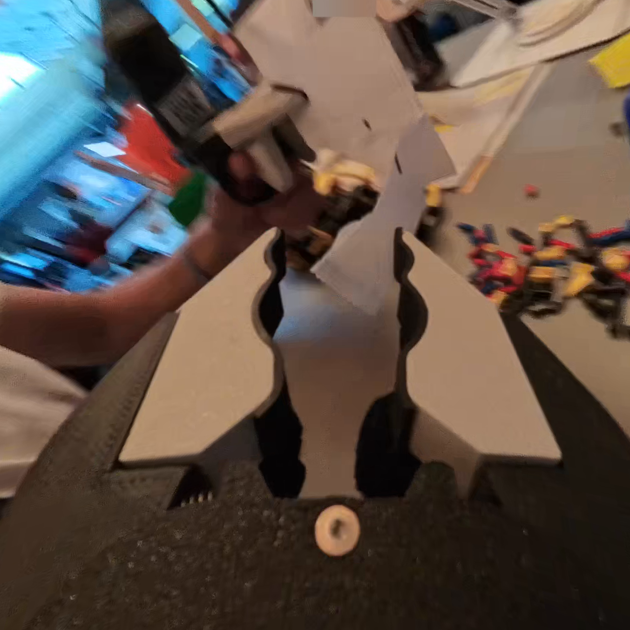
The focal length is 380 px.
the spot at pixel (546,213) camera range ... 0.25 m
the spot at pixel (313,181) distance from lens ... 0.30 m
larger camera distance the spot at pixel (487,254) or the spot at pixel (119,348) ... the spot at pixel (119,348)
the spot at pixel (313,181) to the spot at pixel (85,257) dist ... 3.41 m
